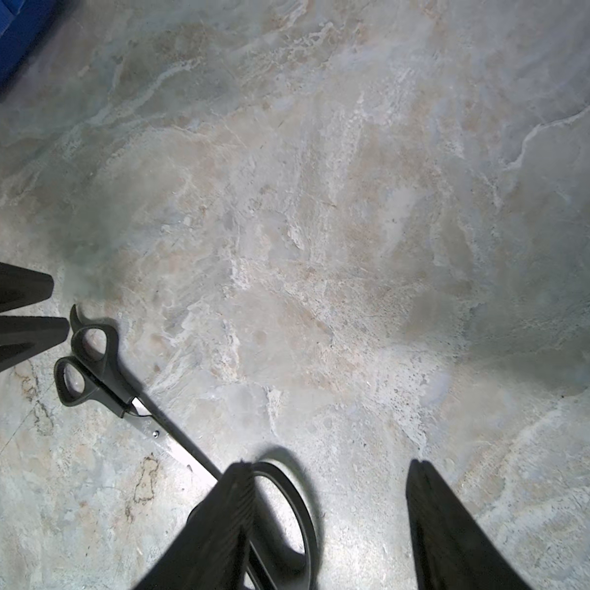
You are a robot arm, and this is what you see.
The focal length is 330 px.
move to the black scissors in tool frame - left 25 millimetres, then down 114 millimetres, then forward 34 millimetres
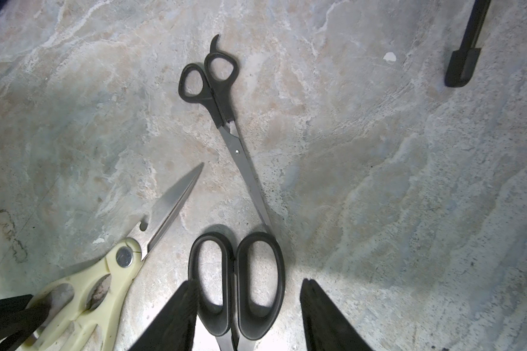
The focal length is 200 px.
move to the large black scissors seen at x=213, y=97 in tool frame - left 27 millimetres, then up 68 millimetres, then forward 111 millimetres
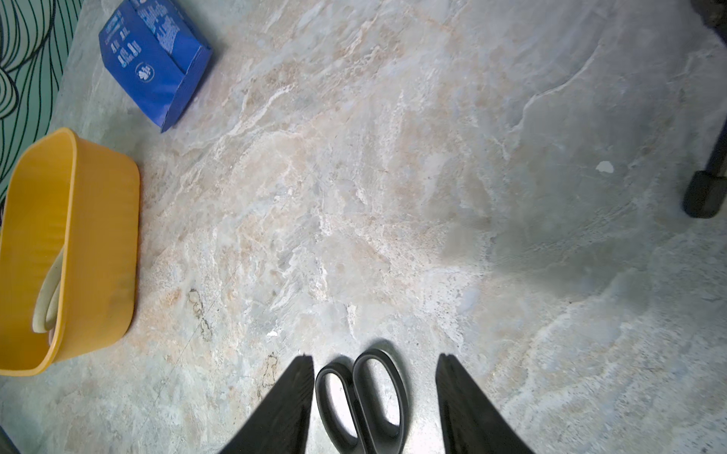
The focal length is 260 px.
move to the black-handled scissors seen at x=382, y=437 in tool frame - right 8 millimetres, then down 118 millimetres, then forward 36 millimetres
